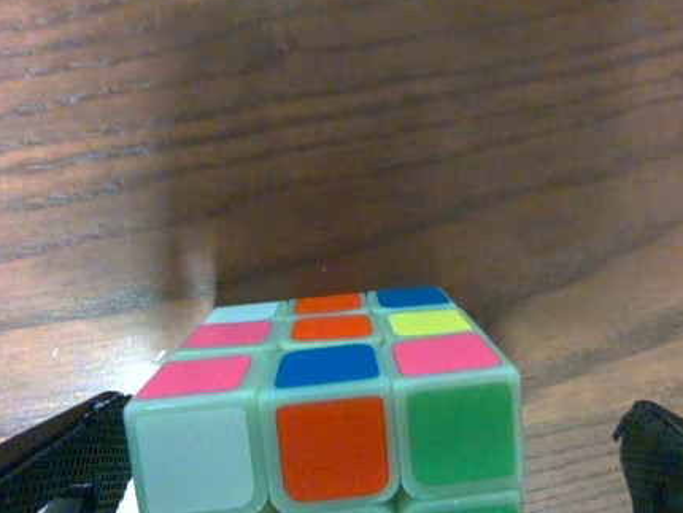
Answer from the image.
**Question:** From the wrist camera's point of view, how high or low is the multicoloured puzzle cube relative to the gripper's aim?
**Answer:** Up: 2.0 centimeters.

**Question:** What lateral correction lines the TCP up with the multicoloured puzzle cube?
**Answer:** Left: 0.7 centimeters.

